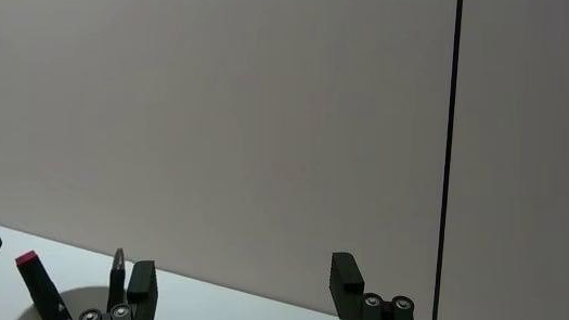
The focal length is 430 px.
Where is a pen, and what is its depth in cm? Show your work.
Location: (41, 302)
Edges: (37, 311), (62, 299)
Size in the image = √((62 − 37)² + (311 − 299)²) = 28 px
Physical size ≈ 1.9 cm
Distance = focal length × physical size / size in the image = 430 × 1.9 / 28 = 29.2 cm
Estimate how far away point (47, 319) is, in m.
0.302
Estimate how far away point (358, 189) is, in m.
0.423
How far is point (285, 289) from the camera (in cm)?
49.3
